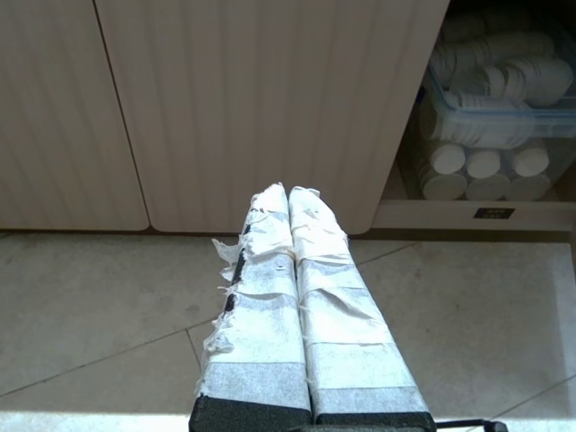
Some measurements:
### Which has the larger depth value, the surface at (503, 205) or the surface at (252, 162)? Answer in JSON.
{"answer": "surface at (503, 205)"}

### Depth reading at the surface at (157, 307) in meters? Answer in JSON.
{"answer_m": 0.815}

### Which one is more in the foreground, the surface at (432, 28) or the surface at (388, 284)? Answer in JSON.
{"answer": "surface at (432, 28)"}

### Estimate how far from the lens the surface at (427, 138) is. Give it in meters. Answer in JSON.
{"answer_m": 0.848}

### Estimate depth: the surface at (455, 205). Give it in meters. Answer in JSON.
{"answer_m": 0.887}

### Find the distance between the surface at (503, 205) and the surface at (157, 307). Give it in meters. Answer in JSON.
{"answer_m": 0.673}

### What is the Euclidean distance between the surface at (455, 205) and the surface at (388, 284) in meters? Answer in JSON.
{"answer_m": 0.195}

